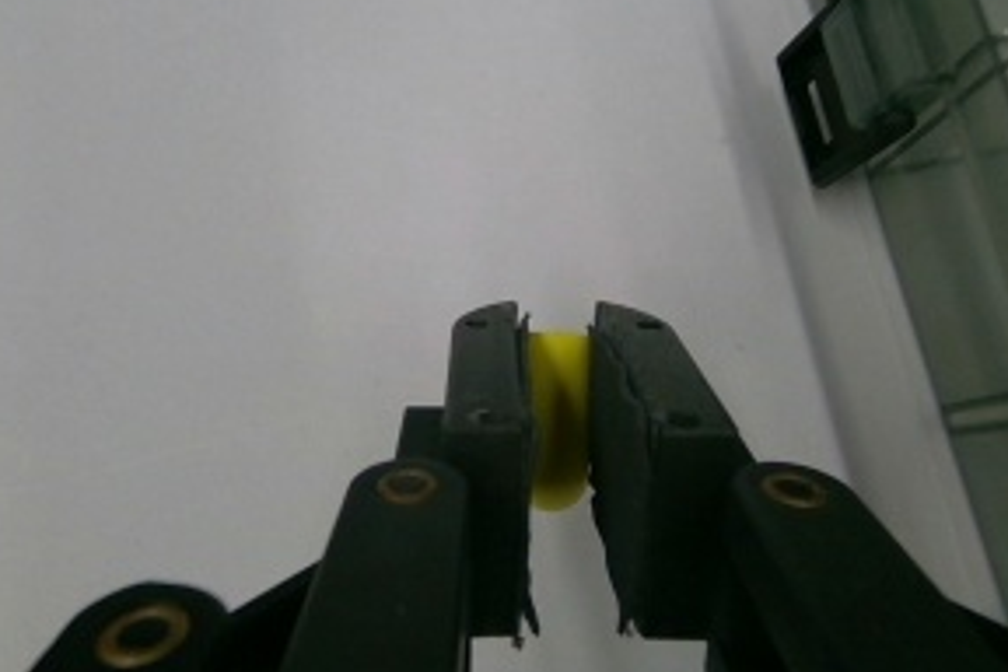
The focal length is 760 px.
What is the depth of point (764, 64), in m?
0.15
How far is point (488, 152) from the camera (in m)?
0.15
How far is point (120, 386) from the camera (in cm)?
14.1
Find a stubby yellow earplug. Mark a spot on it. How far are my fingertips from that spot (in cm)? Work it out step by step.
Where the fingertips would meet: at (538, 352), depth ~ 11.2 cm
Stubby yellow earplug: at (558, 348), depth ~ 9.2 cm
Forward = object depth - fingertip depth = 9.2 - 11.2 = -2.0 cm
Right of the fingertips ~ 0.1 cm
Down from the fingertips ~ -0.2 cm
Straight-line distance = sqrt(forward**2 + right**2 + down**2) = sqrt((-2.0)**2 + 0.1**2 + (-0.2)**2) = 2.0 cm
